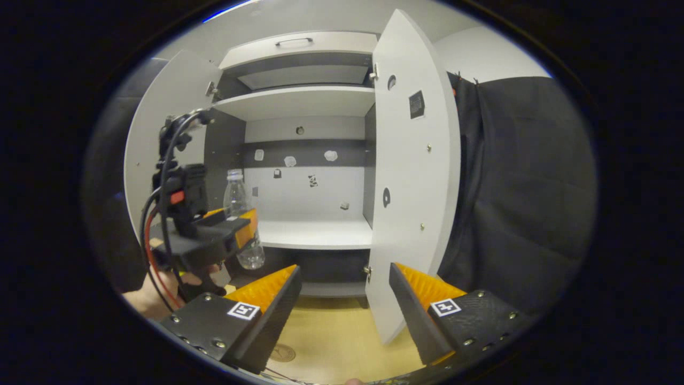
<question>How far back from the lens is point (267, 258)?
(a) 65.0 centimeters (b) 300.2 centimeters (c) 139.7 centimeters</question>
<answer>a</answer>
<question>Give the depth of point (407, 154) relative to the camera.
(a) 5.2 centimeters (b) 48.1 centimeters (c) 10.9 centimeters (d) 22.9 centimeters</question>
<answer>d</answer>
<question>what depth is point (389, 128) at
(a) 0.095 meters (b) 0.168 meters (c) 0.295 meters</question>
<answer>c</answer>
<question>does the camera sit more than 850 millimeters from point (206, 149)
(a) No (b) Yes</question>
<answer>a</answer>
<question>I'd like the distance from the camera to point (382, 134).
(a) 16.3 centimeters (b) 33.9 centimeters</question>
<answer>b</answer>
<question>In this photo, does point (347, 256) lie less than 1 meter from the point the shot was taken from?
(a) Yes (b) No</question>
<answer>a</answer>
